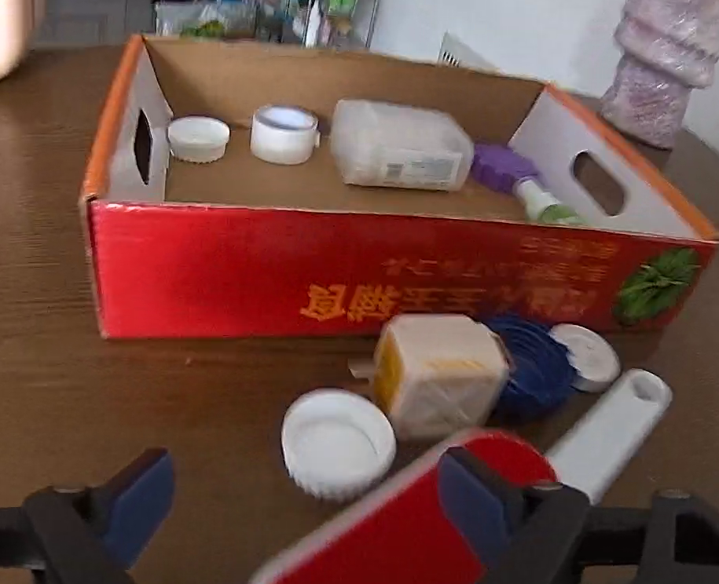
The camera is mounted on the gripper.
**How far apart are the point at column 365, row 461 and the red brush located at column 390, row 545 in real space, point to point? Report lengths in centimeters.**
roughly 4.3 cm

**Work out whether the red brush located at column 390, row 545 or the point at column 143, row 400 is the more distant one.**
The farther one is the point at column 143, row 400.

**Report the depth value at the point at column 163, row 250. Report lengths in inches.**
Approximately 8.3 in.

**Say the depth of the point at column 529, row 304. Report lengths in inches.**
Roughly 11.1 in.

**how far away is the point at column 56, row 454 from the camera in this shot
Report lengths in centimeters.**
I'd say 18.8 cm.

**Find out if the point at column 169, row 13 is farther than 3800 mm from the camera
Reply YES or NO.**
NO

